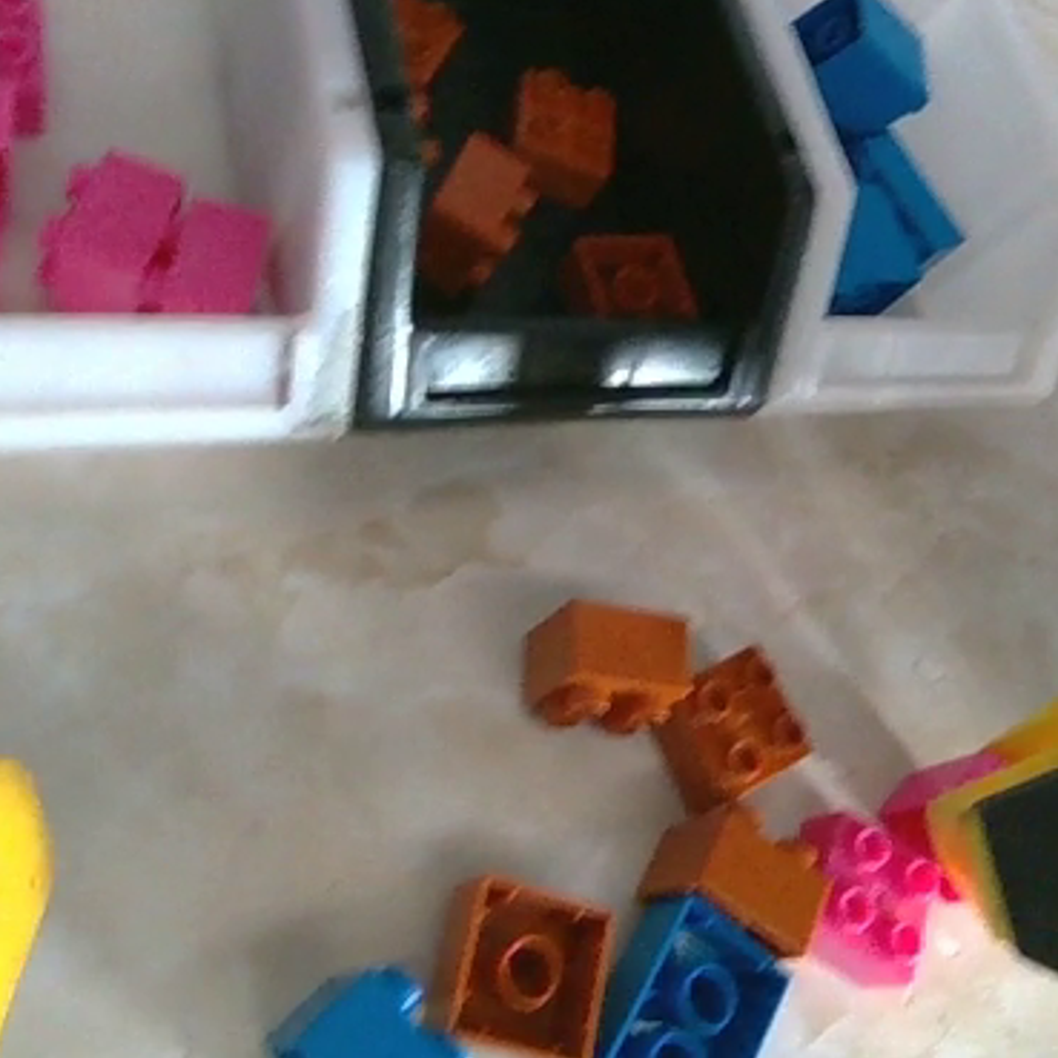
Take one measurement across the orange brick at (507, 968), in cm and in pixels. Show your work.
Physical size ≈ 3.4 cm
Opposite edges: (443, 952), (601, 992)
Apparent size = sqrt((601 - 443)^2 + (992 - 952)^2) = 163 px
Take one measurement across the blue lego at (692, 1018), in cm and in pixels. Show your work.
Physical size ≈ 3.6 cm
Opposite edges: (610, 982), (757, 1046)
Apparent size = sqrt((757 - 610)^2 + (1046 - 982)^2) = 160 px
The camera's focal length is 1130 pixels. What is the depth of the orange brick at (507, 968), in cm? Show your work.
Distance = focal length * physical size / apparent size = 1130 * 3.4 / 163 = 23.6 cm
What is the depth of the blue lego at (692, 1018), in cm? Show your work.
Distance = focal length * physical size / apparent size = 1130 * 3.6 / 160 = 25.4 cm
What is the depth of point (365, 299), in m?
0.255
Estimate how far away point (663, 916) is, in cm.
25.8
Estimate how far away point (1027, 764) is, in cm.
26.7
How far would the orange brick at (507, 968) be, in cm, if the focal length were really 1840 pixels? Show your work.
Distance = focal length * physical size / apparent size = 1840 * 3.4 / 163 = 38.4 cm
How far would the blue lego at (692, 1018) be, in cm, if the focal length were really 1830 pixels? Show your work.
Distance = focal length * physical size / apparent size = 1830 * 3.6 / 160 = 41.2 cm
